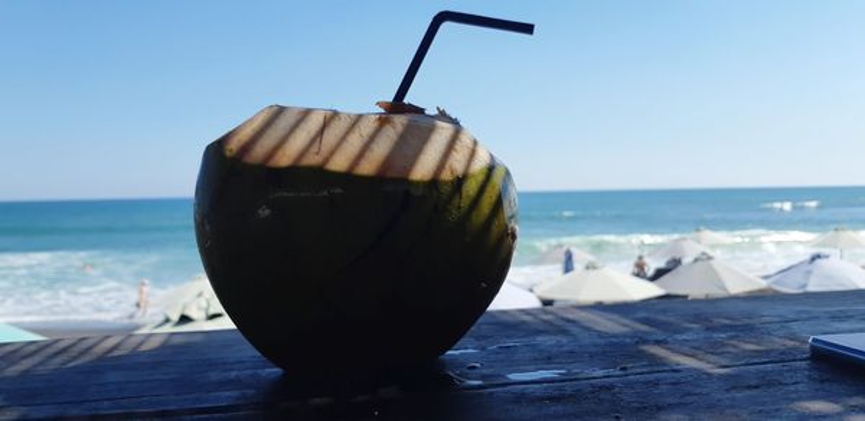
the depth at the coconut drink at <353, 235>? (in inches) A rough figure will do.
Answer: Roughly 23 in.
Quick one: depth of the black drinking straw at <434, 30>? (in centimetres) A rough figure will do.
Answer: 67 cm or so.
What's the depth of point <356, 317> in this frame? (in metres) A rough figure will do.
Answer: Roughly 0.61 m from the viewpoint.
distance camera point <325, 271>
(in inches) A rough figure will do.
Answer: That's 23 in.
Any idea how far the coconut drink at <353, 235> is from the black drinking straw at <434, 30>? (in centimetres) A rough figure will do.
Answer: Approximately 15 cm.
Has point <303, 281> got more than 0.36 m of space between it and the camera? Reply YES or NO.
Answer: YES
